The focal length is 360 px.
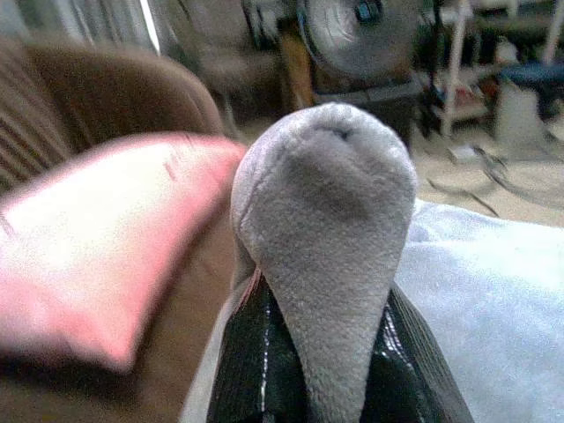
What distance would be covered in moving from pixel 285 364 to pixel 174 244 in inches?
14.77

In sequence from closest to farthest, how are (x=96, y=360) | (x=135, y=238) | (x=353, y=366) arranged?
(x=353, y=366), (x=96, y=360), (x=135, y=238)

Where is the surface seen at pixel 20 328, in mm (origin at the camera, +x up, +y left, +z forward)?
(-98, 224, 308)

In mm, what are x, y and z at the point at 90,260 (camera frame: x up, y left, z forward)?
(-45, 181, 337)

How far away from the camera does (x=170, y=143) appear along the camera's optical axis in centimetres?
54.3

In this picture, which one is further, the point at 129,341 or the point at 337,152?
the point at 129,341

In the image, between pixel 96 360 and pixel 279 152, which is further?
pixel 96 360

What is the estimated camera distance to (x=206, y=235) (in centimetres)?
51.9

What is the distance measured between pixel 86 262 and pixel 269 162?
330mm

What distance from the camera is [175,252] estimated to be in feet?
1.353

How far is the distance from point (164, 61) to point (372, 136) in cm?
85.8

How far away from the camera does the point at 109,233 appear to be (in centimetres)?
36.9

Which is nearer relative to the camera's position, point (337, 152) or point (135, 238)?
point (337, 152)

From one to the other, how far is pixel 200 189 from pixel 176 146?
93 millimetres

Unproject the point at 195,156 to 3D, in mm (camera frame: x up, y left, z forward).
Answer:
(81, 127, 518)

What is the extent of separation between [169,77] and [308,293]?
0.819 meters

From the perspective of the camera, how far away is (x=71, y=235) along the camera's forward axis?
0.360m

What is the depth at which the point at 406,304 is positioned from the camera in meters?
0.067

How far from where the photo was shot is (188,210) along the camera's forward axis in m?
0.453

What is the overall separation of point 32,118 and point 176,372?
22.66 inches

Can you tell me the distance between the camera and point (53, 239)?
0.357 m

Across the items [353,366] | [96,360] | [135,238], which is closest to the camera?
[353,366]

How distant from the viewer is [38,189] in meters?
0.460
